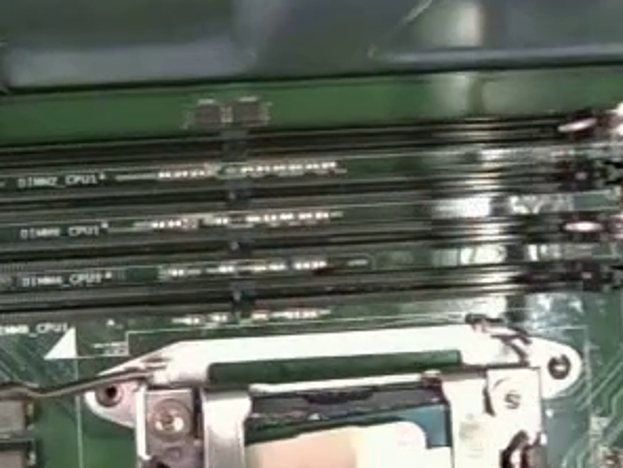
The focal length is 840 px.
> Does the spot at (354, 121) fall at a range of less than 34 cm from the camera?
Yep
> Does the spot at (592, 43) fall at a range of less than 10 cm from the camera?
Nope
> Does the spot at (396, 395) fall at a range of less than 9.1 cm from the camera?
Nope
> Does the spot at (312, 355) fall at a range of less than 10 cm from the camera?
Nope
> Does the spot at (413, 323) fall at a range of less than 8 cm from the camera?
Nope
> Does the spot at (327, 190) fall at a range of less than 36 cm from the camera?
Yep
